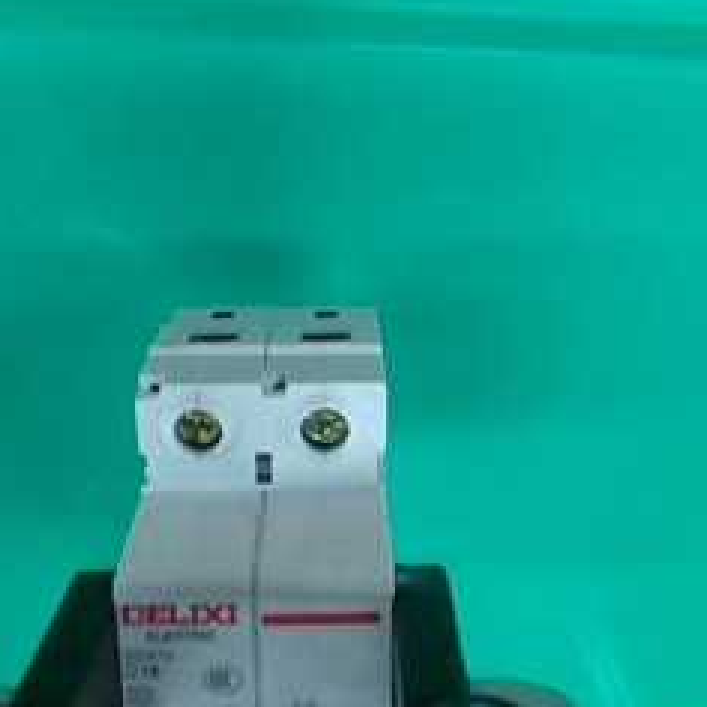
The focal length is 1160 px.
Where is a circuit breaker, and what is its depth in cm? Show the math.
Pixel: (256, 564)
Edge pixels: (118, 612), (391, 604)
Size in the image = √((391 - 118)² + (612 - 604)²) = 273 px
Actual size ≈ 3.4 cm
Distance = focal length × actual size / size in the image = 1160 × 3.4 / 273 = 14.4 cm
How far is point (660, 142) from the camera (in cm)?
24.0
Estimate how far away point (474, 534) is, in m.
0.265
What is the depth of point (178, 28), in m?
0.228
